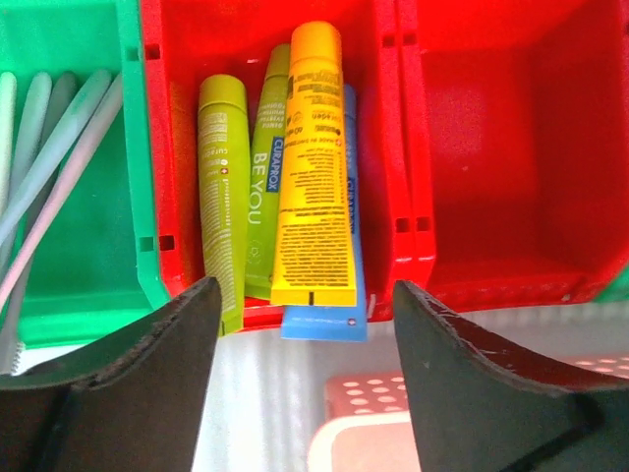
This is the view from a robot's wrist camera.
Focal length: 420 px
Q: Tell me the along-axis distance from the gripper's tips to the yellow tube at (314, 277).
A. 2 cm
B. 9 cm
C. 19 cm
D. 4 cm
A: D
